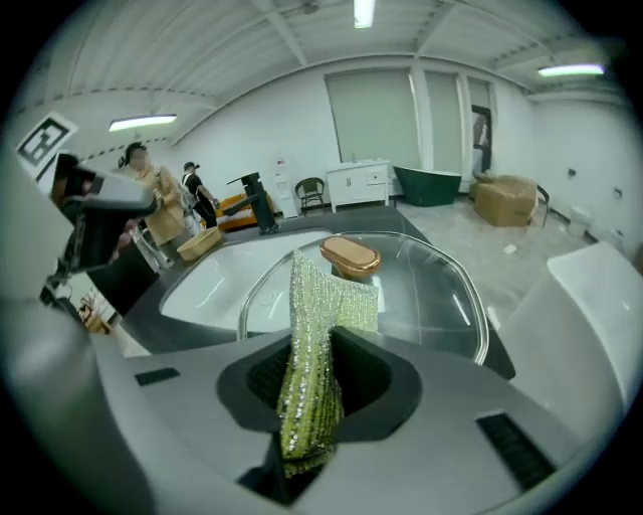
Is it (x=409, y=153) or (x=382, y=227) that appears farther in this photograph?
(x=409, y=153)

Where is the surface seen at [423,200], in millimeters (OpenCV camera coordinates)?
(1724, -887, 2197)

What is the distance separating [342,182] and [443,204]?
1838 mm

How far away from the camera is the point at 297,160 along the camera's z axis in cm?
272.4

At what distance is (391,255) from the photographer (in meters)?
0.242

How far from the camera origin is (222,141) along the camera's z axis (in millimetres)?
2559

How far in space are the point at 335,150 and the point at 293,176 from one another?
0.975 metres

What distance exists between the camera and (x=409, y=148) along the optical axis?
7.645 ft

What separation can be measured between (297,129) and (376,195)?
6.412 ft

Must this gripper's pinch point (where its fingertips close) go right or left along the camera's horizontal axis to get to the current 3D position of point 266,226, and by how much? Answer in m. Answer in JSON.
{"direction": "left", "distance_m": 0.166}

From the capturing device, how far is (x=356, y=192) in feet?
7.965

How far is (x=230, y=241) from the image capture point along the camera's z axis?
50.0 centimetres

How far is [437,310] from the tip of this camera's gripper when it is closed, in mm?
149

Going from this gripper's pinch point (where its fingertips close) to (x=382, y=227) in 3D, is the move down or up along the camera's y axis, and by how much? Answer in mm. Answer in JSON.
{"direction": "up", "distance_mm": 112}

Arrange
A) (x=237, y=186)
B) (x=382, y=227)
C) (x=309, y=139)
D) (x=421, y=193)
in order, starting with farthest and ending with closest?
(x=237, y=186) > (x=309, y=139) > (x=421, y=193) > (x=382, y=227)

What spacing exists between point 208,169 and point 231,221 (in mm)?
1604

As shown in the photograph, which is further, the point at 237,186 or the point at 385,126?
the point at 237,186

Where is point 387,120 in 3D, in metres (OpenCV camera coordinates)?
(1.216, -2.451, 2.119)

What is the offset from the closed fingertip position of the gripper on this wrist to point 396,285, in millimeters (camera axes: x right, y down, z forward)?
(111, -9, 88)

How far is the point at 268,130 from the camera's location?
7.954 feet

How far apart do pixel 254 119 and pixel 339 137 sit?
1754mm

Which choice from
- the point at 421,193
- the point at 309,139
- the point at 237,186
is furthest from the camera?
the point at 237,186

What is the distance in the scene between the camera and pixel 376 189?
2.350m

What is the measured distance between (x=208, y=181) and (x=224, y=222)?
1337 millimetres

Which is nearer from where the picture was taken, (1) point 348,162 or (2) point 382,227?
(2) point 382,227

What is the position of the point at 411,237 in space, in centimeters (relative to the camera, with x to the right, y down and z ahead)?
(16.2, -2.8, 24.7)

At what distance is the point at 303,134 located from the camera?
2438 mm
